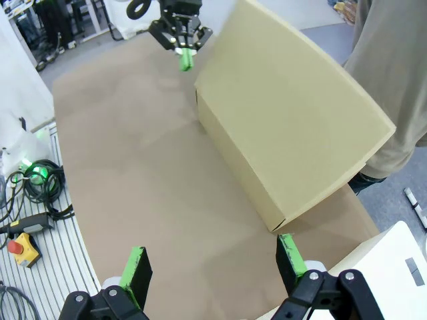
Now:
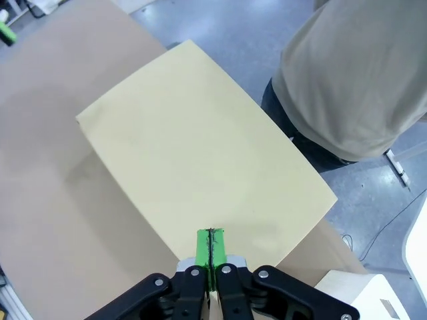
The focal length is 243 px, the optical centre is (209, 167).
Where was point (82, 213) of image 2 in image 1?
[174, 151]
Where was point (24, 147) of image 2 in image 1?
[126, 98]
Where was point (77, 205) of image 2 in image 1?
[170, 145]
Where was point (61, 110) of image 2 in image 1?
[170, 79]
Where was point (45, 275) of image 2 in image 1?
[112, 199]
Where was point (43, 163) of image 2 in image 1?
[144, 112]
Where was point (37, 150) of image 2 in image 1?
[139, 102]
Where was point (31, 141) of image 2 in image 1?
[135, 95]
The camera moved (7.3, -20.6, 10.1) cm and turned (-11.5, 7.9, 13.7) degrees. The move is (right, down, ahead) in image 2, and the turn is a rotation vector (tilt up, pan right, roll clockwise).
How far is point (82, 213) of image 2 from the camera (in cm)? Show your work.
Match in image 1: (174, 151)
Lens distortion: too large to triangulate
Estimated depth ≈ 43.1 cm
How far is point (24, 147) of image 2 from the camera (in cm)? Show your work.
Match in image 1: (126, 98)
Lens distortion: too large to triangulate
Estimated depth ≈ 48.9 cm
